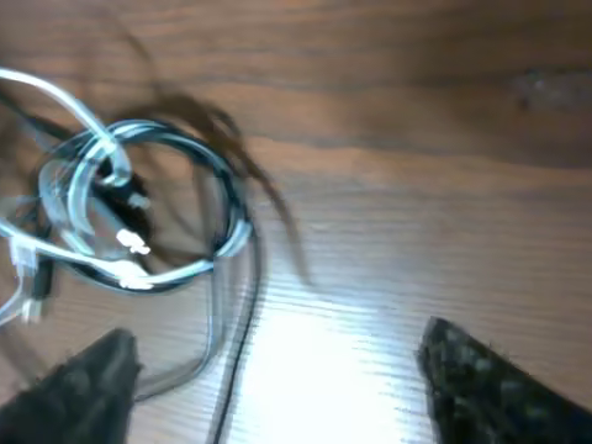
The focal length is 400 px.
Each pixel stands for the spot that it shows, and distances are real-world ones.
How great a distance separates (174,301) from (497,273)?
162 mm

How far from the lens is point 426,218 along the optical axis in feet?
0.598

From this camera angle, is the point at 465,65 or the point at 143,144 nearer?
the point at 465,65

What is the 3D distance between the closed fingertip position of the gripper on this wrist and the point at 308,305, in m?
0.108

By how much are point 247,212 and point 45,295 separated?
0.152 m

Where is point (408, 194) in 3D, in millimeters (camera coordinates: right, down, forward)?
(50, -12, 183)

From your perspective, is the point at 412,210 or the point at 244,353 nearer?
the point at 412,210

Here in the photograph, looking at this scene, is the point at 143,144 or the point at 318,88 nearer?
the point at 318,88

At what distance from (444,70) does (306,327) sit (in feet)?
0.440

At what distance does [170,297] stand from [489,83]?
0.616ft

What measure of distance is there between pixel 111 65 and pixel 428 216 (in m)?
0.183

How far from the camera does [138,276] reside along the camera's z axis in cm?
22.5

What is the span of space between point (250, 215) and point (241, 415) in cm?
11.2

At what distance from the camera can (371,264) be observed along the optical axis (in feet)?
0.627

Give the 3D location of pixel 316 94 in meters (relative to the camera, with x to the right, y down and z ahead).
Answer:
(0.009, -0.060, 0.187)

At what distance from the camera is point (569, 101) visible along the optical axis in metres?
0.163

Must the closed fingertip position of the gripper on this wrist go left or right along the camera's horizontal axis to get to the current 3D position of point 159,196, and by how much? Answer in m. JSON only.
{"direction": "left", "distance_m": 0.068}

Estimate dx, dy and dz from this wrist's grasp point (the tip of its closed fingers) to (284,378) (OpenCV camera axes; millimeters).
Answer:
(0, 47, 115)

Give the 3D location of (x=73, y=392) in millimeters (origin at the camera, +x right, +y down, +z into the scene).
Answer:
(-37, 29, 64)

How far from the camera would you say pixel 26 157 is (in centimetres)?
23.6

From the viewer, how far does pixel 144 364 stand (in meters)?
0.232

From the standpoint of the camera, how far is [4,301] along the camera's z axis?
256 millimetres

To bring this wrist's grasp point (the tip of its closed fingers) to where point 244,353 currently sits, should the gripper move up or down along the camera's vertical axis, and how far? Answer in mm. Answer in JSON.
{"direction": "down", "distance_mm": 36}

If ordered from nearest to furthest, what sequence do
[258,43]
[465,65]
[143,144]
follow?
[465,65] → [258,43] → [143,144]

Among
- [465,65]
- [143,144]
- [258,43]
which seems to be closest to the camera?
[465,65]

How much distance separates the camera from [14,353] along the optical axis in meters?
0.260

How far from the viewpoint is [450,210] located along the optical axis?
0.588 feet
